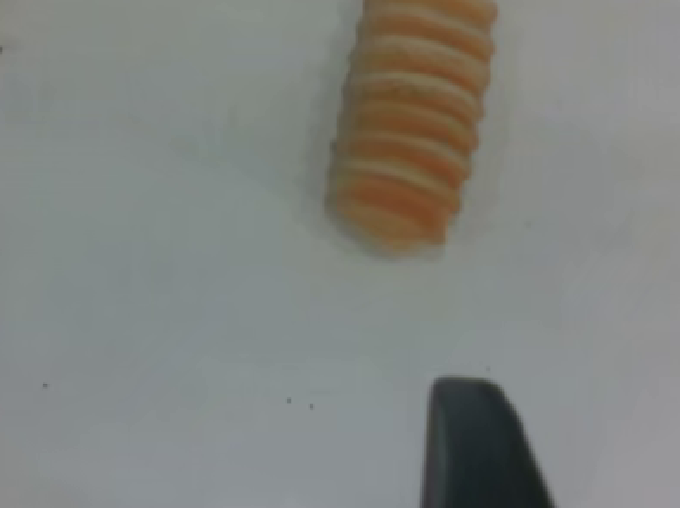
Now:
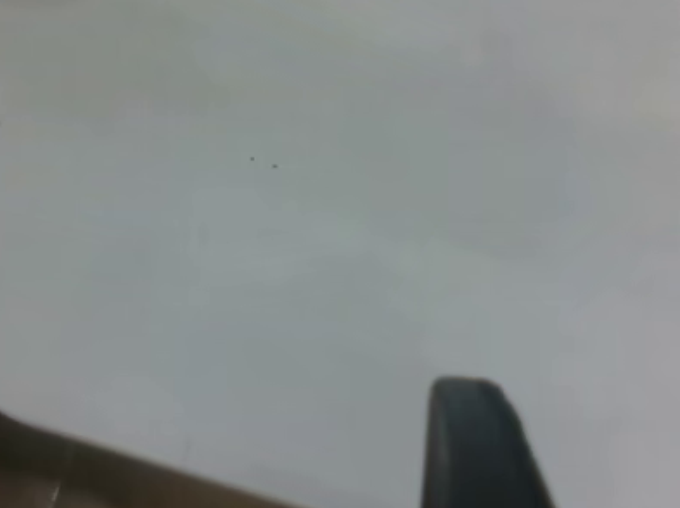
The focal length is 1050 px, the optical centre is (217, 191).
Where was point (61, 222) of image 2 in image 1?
[110, 482]
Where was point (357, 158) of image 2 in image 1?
[388, 392]
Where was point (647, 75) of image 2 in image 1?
[662, 284]
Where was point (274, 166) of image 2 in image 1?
[308, 407]
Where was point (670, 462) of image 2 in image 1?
out of view
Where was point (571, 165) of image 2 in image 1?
[597, 382]
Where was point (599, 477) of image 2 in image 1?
out of view
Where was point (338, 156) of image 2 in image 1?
[369, 392]
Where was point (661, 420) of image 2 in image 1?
out of view
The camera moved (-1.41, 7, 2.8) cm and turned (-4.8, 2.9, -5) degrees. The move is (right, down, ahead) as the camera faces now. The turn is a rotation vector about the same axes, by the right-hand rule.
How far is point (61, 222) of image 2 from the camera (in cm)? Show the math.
Match in image 1: (110, 482)
Lens distortion: small
Without the rotation = (110, 482) rotated by (4.8, -2.9, 5) degrees = (38, 378)
Parallax in y = 378 - 222 = 156 px
Pixels from centre = 378 - 191 = 187 px
Depth = (focal length * move down - pixels from centre * move ahead) / parallax = (1050 * 7 - 187 * 2.8) / 156 = (7350 - 523.6) / 156 = 6826.4 / 156 = 43.8 cm
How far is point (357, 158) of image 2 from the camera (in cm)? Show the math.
Match in image 1: (388, 392)
Lens distortion: small
Without the rotation = (388, 392) rotated by (4.8, -2.9, 5) degrees = (318, 313)
Parallax in y = 313 - 158 = 155 px
Pixels from centre = 313 - 191 = 122 px
Depth = (focal length * move down - pixels from centre * move ahead) / parallax = (1050 * 7 - 122 * 2.8) / 155 = (7350 - 341.6) / 155 = 7008.4 / 155 = 45.2 cm
